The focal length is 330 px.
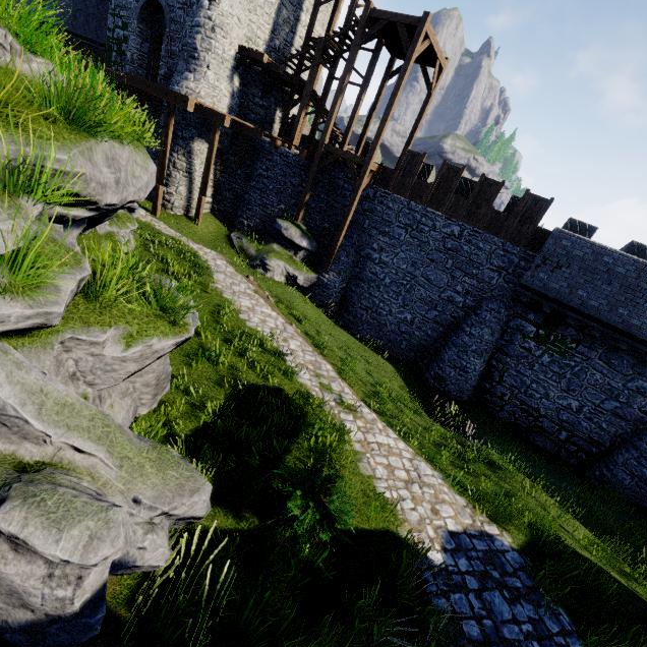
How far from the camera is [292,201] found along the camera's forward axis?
19.1 m

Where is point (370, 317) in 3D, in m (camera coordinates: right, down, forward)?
(2.78, -0.33, 19.10)

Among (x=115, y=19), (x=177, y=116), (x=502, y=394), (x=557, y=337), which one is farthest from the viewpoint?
(x=115, y=19)

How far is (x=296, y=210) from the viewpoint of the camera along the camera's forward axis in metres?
19.1

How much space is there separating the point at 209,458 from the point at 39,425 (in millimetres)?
3655

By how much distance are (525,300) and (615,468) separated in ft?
25.2

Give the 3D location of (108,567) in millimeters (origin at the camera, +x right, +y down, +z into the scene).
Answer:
(-1735, 1964, 2631)

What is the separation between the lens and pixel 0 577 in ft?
7.57

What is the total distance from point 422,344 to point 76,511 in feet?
56.0

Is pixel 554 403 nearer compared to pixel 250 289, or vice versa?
pixel 250 289

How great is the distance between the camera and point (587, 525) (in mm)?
9268

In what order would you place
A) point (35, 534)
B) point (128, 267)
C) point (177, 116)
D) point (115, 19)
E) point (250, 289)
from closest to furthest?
point (35, 534)
point (128, 267)
point (250, 289)
point (177, 116)
point (115, 19)

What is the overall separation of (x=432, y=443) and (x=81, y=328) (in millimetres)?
9498

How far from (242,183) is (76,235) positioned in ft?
51.0

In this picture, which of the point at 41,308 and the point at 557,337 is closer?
the point at 41,308

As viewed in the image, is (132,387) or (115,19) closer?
(132,387)

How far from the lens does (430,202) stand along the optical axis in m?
16.2

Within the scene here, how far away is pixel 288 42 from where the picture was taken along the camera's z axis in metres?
20.6

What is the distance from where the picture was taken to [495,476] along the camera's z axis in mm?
9361

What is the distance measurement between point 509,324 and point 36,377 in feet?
55.8

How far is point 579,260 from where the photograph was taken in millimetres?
13295

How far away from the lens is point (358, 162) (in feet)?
54.2

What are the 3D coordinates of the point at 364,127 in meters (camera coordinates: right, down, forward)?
(2.51, -11.93, 19.82)
